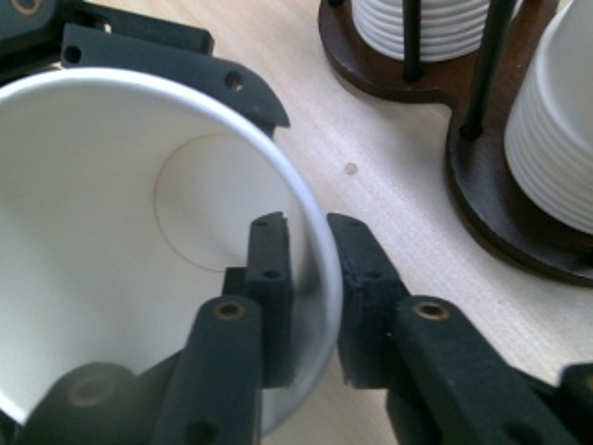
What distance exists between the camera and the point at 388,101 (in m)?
0.20

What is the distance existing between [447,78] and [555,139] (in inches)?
2.70

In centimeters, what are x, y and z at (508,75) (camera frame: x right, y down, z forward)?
(8.8, -6.1, 17.3)

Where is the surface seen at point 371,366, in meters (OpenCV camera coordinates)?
(0.013, 0.025, 0.070)

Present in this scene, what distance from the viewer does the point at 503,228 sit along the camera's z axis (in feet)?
0.50

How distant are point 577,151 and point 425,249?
0.213ft

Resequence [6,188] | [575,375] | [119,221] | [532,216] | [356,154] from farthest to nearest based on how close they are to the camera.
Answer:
[356,154]
[532,216]
[119,221]
[6,188]
[575,375]

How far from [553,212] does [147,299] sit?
0.14 metres

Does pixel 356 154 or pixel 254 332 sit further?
pixel 356 154

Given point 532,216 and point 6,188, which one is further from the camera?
point 532,216

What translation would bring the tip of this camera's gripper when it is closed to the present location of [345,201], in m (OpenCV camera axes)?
(0.021, -0.016, 0.071)

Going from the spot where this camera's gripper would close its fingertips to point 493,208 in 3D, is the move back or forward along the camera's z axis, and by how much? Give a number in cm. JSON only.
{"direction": "forward", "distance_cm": 4.4}

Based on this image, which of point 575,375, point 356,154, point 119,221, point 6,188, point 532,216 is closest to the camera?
point 575,375

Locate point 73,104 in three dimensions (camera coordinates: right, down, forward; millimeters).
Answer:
(-42, -22, 72)

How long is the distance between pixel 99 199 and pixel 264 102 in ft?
0.18

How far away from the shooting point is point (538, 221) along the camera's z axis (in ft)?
0.50

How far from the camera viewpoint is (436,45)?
17.4cm

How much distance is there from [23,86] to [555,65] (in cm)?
13.2

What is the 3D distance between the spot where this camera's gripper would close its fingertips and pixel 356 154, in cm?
9.0

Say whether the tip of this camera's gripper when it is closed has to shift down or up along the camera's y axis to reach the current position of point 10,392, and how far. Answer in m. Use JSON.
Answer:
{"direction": "down", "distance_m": 0.024}

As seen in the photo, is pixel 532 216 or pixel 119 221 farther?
pixel 532 216

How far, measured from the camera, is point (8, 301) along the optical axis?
0.08 metres

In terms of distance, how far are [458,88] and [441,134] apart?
0.02 metres

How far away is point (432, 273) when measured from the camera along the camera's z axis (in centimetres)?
16.5

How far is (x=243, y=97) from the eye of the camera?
0.07 metres

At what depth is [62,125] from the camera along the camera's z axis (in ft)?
0.25

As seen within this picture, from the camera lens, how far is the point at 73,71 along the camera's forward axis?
61 mm
